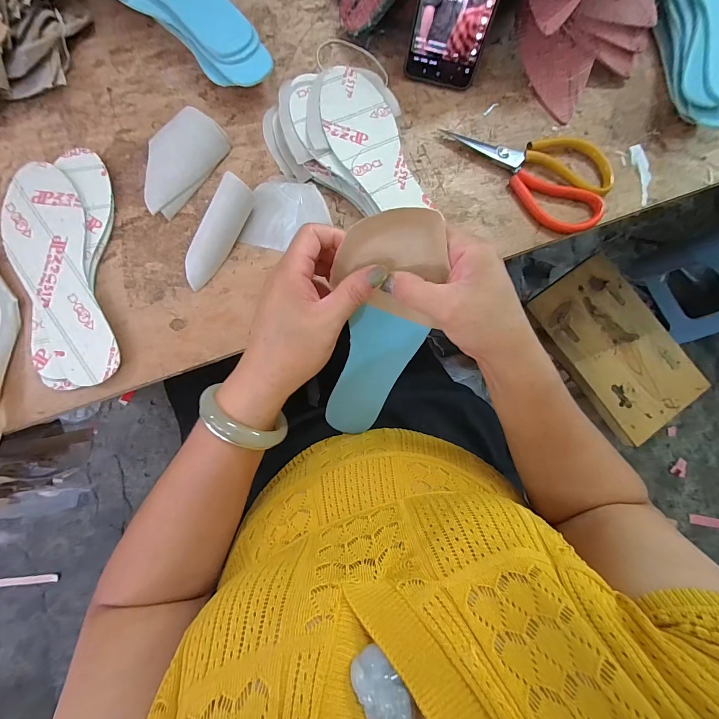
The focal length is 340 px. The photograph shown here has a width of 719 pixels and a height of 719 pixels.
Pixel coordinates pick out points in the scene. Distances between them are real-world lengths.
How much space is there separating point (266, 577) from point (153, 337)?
0.240 metres

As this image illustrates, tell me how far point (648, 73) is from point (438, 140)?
27.0 centimetres

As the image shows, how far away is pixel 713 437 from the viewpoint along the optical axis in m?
1.066

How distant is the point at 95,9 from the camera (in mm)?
368

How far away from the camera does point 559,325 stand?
62.8cm

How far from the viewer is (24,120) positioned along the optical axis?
1.147ft

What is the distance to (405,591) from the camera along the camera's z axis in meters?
0.187

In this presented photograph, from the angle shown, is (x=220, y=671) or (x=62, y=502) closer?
(x=220, y=671)

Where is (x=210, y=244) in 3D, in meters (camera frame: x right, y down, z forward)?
(-0.147, -0.114, 0.334)

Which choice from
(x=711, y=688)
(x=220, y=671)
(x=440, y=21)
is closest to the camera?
(x=711, y=688)

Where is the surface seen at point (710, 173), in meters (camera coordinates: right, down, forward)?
(0.400, -0.212, 0.384)

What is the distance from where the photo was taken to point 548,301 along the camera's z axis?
2.026 ft

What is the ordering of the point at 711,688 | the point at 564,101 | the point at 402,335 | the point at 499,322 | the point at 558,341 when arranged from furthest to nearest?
1. the point at 558,341
2. the point at 564,101
3. the point at 402,335
4. the point at 499,322
5. the point at 711,688

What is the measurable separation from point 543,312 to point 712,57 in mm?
354

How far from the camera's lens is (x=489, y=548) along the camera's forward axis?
0.194 meters

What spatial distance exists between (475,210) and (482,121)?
0.360 ft

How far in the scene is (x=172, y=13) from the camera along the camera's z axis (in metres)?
0.341

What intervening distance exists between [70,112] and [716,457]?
1.697 m

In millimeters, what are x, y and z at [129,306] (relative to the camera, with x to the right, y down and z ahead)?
(-225, -52, 330)

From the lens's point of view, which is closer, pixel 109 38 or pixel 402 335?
pixel 402 335

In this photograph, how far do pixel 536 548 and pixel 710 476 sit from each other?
1.357 metres

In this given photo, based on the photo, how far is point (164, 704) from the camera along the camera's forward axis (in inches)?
6.74

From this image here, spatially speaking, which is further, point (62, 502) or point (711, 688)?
point (62, 502)
